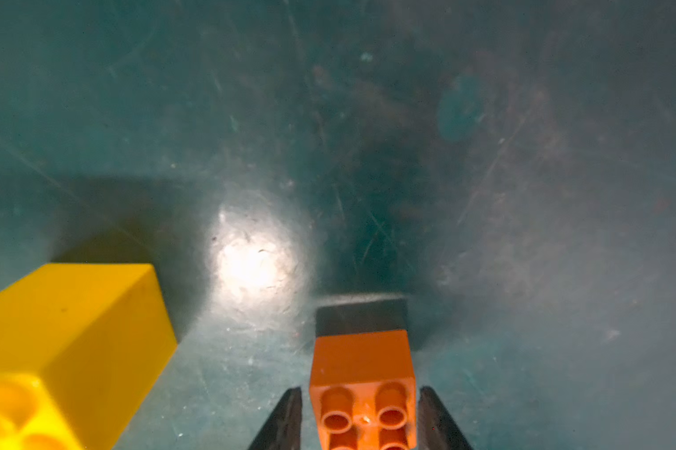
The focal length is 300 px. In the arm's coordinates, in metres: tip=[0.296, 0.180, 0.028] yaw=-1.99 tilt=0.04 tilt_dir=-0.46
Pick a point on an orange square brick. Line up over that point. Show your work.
Orange square brick: pixel (361, 378)
Going straight down, the gripper lands at: (351, 409)
Gap right in the image ≈ 0.003 m
Gap up in the image ≈ 0.018 m
Image right, in the arm's axes = (cos(yaw), sin(yaw)) = (cos(-1.99), sin(-1.99)) = (-0.407, -0.913)
Image up, in the arm's axes = (-sin(yaw), cos(yaw)) = (0.913, -0.407)
Move = gap right × image right + gap up × image up = 0.003 × (-0.407, -0.913) + 0.018 × (0.913, -0.407) = (0.015, -0.010) m
Target = tip + move = (0.296, 0.180) + (0.015, -0.010) = (0.311, 0.170) m
Length of the move = √(0.015² + (-0.010)²) = 0.018 m
Lined up before moving (within 0.02 m)? 0.018 < 0.02, so yes
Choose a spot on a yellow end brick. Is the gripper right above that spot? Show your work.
Yellow end brick: pixel (39, 372)
Going straight down, the gripper lands at: (351, 409)
Gap right in the image ≈ -0.060 m
Gap up in the image ≈ 0.039 m
Image right, in the arm's axes = (cos(yaw), sin(yaw)) = (cos(-1.99), sin(-1.99)) = (-0.407, -0.913)
Image up, in the arm's axes = (-sin(yaw), cos(yaw)) = (0.913, -0.407)
Move = gap right × image right + gap up × image up = -0.060 × (-0.407, -0.913) + 0.039 × (0.913, -0.407) = (0.060, 0.039) m
Target = tip + move = (0.296, 0.180) + (0.060, 0.039) = (0.356, 0.219) m
Length of the move = √(0.060² + 0.039²) = 0.072 m
Lined up (within 0.02 m)? 0.072 ≥ 0.02, so no
